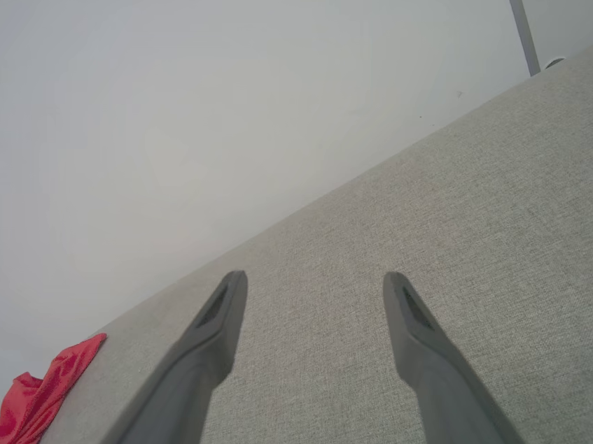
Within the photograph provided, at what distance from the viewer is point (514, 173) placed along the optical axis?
0.819ft

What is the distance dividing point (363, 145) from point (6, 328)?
0.946 metres

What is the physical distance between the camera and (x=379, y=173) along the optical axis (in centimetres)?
37.7

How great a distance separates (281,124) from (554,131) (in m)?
0.381

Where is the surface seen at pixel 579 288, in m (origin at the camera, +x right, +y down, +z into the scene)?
(0.144, 0.034, 0.169)

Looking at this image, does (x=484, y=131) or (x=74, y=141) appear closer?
(x=484, y=131)

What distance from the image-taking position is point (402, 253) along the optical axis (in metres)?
0.258

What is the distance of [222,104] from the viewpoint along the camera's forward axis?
0.544m

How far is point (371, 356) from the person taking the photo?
215 mm

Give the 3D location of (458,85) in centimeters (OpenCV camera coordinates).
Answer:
(24.3, -20.5, 51.1)

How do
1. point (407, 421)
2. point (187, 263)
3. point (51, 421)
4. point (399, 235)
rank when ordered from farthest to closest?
point (187, 263) → point (51, 421) → point (399, 235) → point (407, 421)

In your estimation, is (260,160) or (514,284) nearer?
(514,284)

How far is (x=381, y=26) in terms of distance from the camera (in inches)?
18.71

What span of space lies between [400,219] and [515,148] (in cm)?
10.7

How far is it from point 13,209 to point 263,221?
471 mm

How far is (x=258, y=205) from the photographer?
0.639 metres

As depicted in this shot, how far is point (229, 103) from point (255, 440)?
0.460 meters

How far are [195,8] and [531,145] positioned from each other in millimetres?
449

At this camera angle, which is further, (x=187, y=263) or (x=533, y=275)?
(x=187, y=263)

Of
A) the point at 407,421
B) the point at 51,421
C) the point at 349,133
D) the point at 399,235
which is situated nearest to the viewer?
the point at 407,421

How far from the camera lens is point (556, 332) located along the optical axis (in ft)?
0.534

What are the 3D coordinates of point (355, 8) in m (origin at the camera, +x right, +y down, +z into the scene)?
(0.080, -0.291, 0.465)

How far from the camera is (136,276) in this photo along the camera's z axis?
745 millimetres
